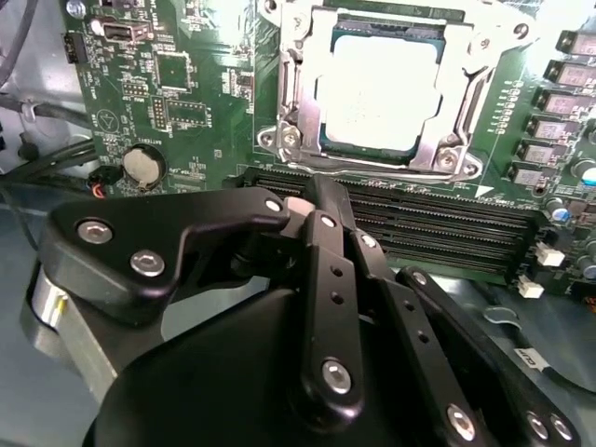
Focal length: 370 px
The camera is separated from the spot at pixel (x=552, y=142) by 15.1 centimetres.
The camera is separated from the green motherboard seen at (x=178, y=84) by 17.0 centimetres.
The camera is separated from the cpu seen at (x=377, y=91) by 14.7 centimetres.
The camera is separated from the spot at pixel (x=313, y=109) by 15.7 centimetres.
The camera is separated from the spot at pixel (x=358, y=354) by 6.9 centimetres.
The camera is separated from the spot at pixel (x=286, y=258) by 11.3 centimetres.
